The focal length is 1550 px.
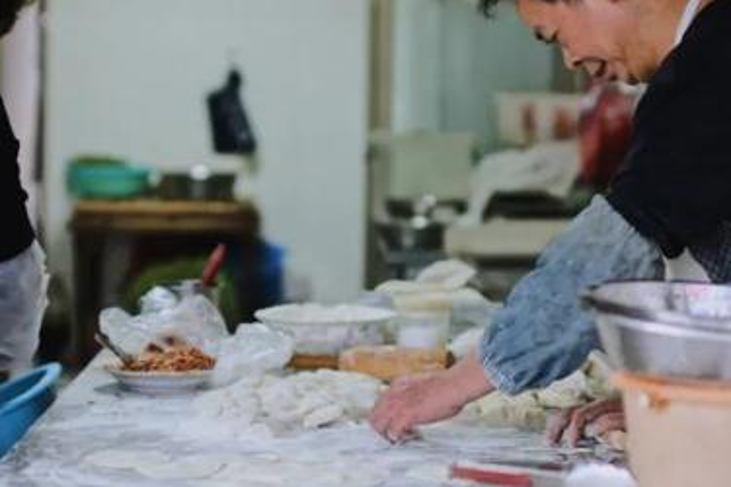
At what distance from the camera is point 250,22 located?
818 cm

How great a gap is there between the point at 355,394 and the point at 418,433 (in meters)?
0.27

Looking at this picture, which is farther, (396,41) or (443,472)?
(396,41)

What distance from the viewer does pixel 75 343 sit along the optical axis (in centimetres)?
795

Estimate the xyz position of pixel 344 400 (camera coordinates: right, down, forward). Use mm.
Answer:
(-39, 286, 2829)

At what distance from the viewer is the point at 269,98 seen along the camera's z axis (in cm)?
821

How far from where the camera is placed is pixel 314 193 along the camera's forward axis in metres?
8.24

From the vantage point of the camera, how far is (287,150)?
8.23m

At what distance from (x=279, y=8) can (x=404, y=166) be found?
1091mm

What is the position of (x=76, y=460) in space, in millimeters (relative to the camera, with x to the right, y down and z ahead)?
(-451, 340, 2411)

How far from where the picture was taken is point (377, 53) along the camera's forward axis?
26.6ft

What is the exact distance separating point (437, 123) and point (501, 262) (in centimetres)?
153

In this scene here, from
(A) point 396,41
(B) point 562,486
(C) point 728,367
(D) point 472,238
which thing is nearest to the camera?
(C) point 728,367

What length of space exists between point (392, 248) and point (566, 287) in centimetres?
515

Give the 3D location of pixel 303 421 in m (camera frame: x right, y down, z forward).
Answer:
(-0.11, 0.31, 2.70)

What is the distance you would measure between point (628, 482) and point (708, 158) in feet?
1.52

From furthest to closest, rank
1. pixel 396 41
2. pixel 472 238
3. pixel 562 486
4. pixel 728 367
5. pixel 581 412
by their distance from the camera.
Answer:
pixel 396 41, pixel 472 238, pixel 581 412, pixel 562 486, pixel 728 367

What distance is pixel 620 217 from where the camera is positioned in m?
2.21

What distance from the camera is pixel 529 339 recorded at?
2.24 metres

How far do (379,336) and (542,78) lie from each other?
4.65 m

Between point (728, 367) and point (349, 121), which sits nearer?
point (728, 367)

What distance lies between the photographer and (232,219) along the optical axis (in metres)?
7.83

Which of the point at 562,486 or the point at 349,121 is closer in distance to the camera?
the point at 562,486
